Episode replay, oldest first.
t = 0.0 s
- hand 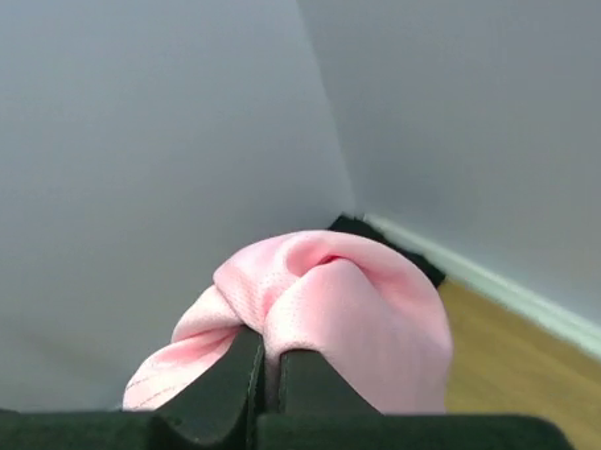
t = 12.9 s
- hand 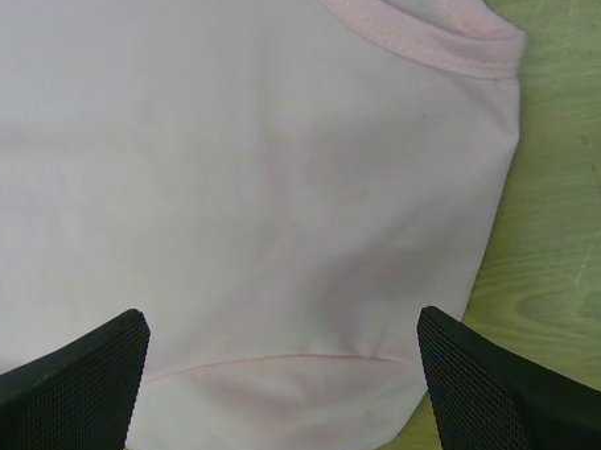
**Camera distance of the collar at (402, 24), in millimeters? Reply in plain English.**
Its depth is about 200 mm.

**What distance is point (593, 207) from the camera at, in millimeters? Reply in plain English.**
I'd estimate 196 mm.

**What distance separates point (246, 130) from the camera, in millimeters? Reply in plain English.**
About 229 mm.

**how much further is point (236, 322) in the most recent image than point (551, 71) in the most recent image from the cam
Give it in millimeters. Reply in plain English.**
By about 62 mm.

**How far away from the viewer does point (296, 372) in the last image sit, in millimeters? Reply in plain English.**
Its depth is about 234 mm.

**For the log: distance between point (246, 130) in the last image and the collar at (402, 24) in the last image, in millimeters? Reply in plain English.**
It comes to 77 mm.

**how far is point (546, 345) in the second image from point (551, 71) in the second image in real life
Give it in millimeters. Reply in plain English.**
About 108 mm, straight-line.

